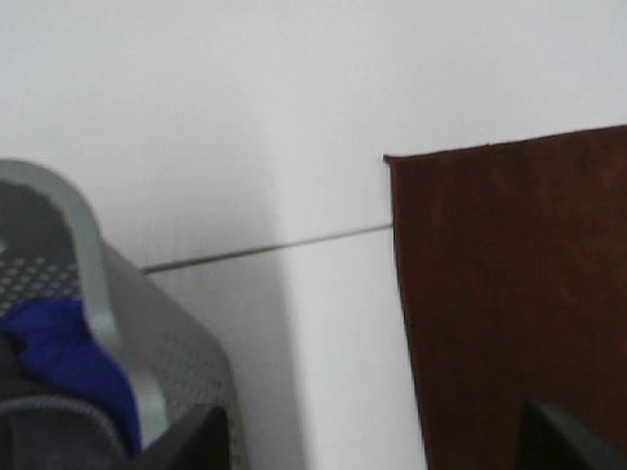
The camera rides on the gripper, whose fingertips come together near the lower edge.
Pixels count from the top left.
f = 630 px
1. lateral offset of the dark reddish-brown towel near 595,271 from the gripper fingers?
14.6 cm to the right
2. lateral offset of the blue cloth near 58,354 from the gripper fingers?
16.9 cm to the left
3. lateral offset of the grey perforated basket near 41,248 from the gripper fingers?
15.3 cm to the left
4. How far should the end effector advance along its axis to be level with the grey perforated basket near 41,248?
19.0 cm
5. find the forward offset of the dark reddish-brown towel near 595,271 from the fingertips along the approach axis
27.5 cm
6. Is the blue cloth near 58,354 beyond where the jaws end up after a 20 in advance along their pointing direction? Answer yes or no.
no
